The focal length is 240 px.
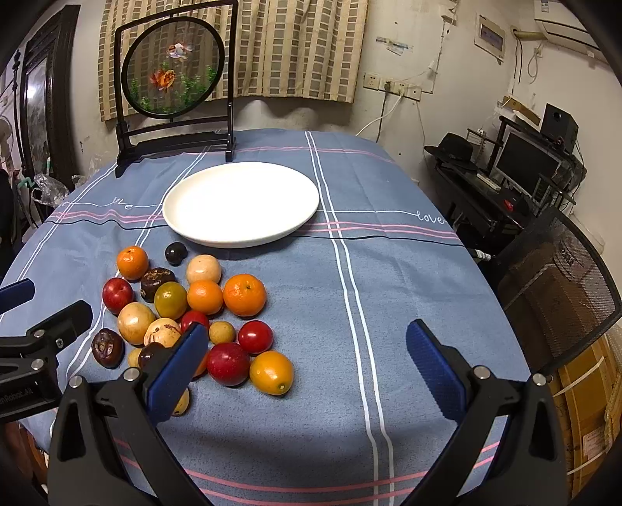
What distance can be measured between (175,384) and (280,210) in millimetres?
341

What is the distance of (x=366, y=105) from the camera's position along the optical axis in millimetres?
1078

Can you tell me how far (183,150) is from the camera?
0.596m

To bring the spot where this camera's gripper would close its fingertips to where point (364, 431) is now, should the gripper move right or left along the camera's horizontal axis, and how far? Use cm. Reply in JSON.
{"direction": "right", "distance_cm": 4.8}

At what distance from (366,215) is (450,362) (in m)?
0.342

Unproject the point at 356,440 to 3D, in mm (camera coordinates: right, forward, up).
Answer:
(41, 155, -157)

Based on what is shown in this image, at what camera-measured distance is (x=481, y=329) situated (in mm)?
236

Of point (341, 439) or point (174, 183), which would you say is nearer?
point (341, 439)

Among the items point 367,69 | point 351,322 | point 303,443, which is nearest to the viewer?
point 303,443

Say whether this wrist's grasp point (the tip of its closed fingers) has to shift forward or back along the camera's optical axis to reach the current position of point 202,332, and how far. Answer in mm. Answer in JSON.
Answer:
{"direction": "back", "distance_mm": 29}

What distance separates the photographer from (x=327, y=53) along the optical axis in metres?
0.787

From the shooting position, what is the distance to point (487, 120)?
1024 mm

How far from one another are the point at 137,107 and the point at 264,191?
1.584 feet

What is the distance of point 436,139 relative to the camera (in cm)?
118.2

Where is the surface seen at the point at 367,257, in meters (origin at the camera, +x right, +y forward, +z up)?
(0.081, 0.318, -0.004)

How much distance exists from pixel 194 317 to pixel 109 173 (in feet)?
2.060

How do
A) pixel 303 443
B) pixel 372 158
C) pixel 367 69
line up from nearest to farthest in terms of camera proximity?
pixel 303 443 < pixel 372 158 < pixel 367 69

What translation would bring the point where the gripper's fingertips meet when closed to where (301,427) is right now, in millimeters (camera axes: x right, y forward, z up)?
(-6, 33, -108)

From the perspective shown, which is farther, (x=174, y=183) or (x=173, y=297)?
(x=174, y=183)

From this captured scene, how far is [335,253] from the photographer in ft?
1.057

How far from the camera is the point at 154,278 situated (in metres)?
0.236

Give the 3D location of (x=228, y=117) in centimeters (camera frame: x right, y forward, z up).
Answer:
(-21.1, 53.4, 36.3)

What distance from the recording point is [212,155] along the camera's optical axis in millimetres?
585

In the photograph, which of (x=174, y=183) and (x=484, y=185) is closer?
(x=174, y=183)

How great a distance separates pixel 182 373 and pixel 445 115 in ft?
5.222

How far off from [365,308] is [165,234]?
311 mm

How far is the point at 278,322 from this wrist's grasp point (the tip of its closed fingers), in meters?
0.120
